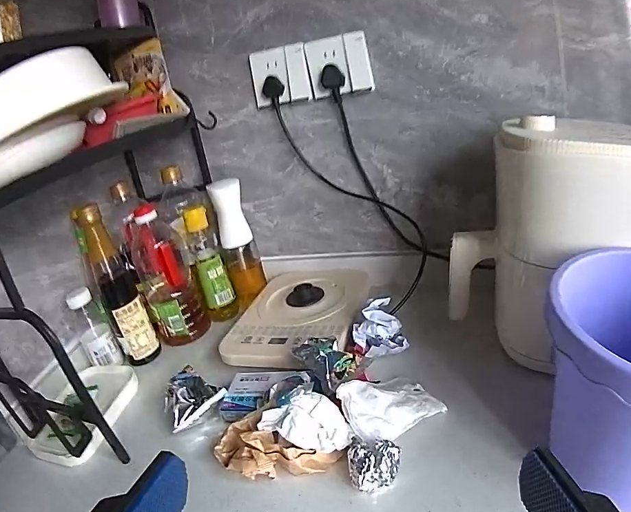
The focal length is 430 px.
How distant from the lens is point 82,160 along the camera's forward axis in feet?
1.421

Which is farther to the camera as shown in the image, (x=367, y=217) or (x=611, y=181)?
(x=367, y=217)

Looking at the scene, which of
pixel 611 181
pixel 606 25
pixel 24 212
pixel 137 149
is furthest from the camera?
pixel 137 149

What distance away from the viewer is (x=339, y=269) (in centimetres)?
68.1

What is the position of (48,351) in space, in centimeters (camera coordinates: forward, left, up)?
(54.4, 41.2, -12.5)

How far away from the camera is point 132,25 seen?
54.9 centimetres

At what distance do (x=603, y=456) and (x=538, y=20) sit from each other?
0.514 m

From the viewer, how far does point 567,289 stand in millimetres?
281

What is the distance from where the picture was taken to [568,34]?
43.1 cm

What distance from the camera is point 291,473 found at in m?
0.359

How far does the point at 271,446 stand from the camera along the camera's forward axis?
347 mm

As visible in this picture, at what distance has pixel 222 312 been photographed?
0.662m

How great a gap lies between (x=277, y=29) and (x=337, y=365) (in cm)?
47.5

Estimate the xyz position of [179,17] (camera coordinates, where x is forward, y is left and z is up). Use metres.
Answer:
(0.589, 0.225, 0.398)

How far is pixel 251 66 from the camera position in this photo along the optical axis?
58.8cm

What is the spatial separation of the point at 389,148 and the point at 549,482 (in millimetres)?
553

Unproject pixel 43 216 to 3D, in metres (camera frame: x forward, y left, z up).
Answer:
(0.549, 0.414, 0.078)

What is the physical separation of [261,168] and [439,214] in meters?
0.283

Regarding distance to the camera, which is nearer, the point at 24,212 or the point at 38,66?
the point at 38,66

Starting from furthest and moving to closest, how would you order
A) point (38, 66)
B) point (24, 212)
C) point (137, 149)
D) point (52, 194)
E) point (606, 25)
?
1. point (137, 149)
2. point (52, 194)
3. point (24, 212)
4. point (606, 25)
5. point (38, 66)

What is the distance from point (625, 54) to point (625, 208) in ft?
0.977

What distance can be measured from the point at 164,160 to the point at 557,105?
621 millimetres

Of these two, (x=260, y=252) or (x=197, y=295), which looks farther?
(x=260, y=252)
